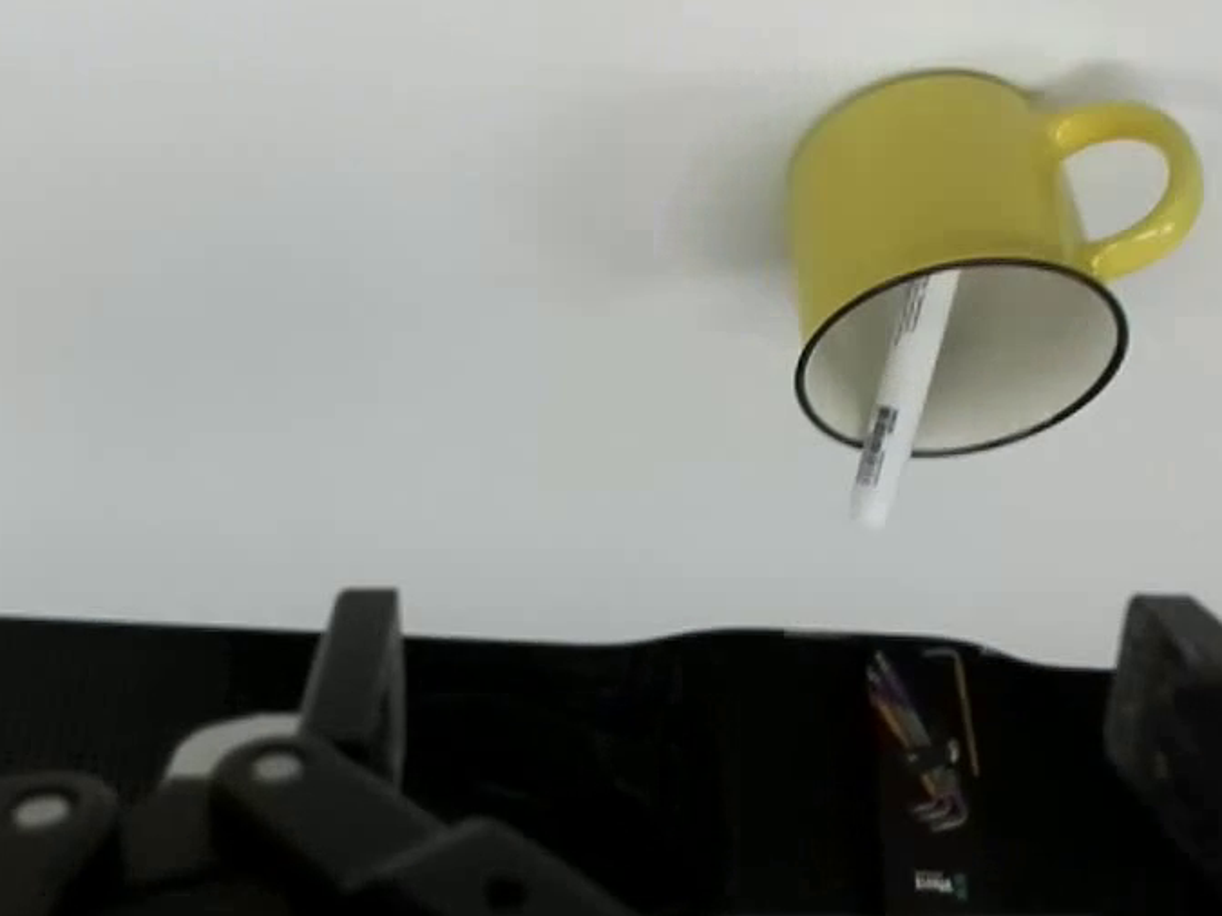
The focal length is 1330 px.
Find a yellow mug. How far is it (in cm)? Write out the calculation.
Location: (920, 178)
Endpoints: (994, 78), (994, 446)
Apparent size = 446 - 78 = 368 px
Real size ≈ 11.5 cm
Distance = focal length * real size / apparent size = 1330 * 11.5 / 368 = 41.6 cm
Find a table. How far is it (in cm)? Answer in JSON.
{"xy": [165, 279], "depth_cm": 49.6}
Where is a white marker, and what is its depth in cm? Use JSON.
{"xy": [902, 399], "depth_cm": 42.1}
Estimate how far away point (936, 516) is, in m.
0.64
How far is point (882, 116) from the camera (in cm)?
40.8
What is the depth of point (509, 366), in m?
0.54
